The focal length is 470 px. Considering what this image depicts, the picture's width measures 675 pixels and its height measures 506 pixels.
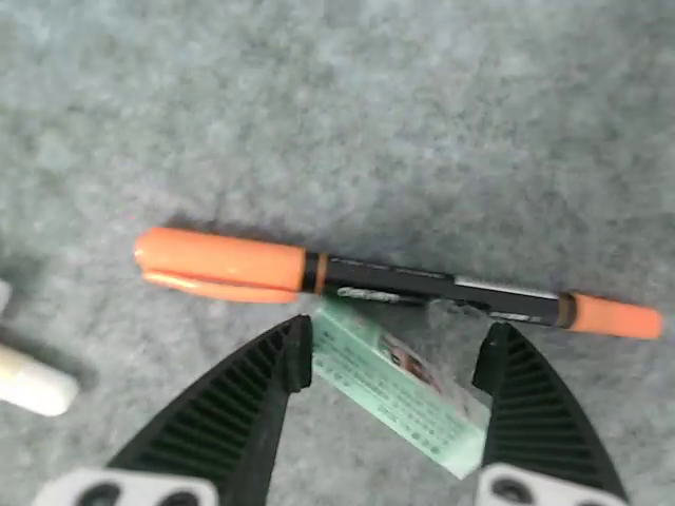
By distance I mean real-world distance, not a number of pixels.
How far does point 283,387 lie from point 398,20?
0.092 metres

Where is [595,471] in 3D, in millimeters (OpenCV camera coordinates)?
(41, 36, 78)

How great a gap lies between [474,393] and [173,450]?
0.309 feet

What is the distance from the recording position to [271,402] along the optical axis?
0.103 m

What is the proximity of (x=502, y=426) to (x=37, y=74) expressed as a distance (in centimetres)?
12.9

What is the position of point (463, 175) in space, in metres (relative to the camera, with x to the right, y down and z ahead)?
(0.031, -0.021, 0.126)

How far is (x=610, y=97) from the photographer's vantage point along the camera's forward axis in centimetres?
12.3

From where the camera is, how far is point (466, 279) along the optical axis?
0.127m

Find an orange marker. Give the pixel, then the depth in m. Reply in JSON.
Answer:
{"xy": [390, 278], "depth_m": 0.122}

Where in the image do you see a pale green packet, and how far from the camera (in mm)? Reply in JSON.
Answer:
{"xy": [406, 391], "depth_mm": 123}

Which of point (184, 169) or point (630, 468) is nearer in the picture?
point (184, 169)

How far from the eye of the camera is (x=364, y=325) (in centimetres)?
12.9

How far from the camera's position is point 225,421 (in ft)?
0.302

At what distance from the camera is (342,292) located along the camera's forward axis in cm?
12.3

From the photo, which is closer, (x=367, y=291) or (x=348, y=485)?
(x=367, y=291)

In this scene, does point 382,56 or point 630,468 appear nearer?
point 382,56

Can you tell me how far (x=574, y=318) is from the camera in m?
0.129

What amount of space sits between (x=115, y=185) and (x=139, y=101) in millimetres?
22

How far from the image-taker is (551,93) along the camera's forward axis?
4.80 inches
